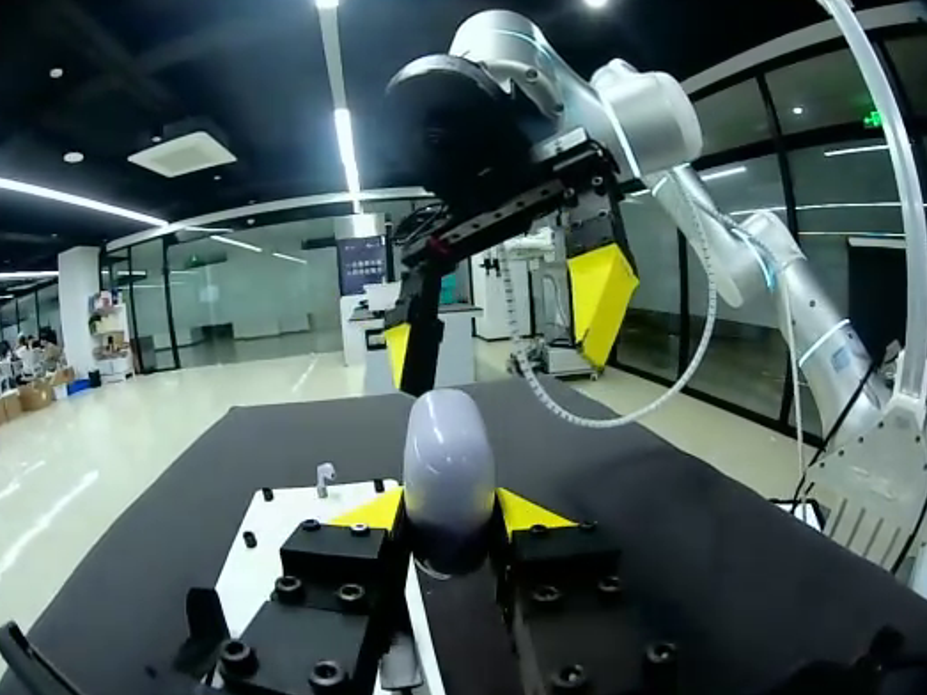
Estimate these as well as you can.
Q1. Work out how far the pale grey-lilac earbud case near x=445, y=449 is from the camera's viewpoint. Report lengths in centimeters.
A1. 9.2cm.

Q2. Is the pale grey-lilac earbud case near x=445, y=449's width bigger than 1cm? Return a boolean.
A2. True

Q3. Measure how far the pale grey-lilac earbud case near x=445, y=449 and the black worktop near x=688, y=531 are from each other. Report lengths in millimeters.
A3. It comes to 276mm.

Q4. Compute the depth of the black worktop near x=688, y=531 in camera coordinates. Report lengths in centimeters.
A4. It's 24.4cm away.

